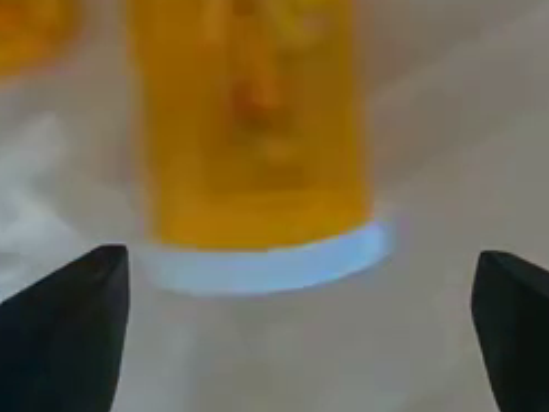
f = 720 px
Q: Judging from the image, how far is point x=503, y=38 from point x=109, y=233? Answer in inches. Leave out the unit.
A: 3.7
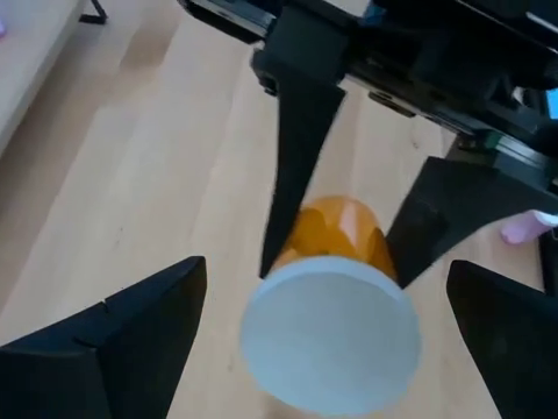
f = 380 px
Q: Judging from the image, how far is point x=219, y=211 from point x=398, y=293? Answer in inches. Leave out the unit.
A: 11.5
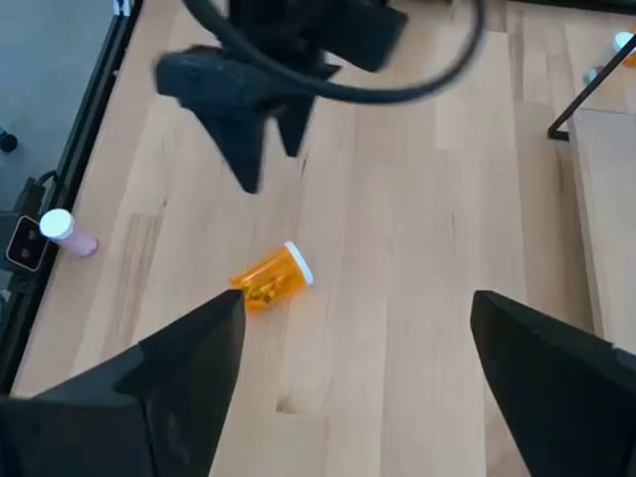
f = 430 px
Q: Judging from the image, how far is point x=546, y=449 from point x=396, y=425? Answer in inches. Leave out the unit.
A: 13.0
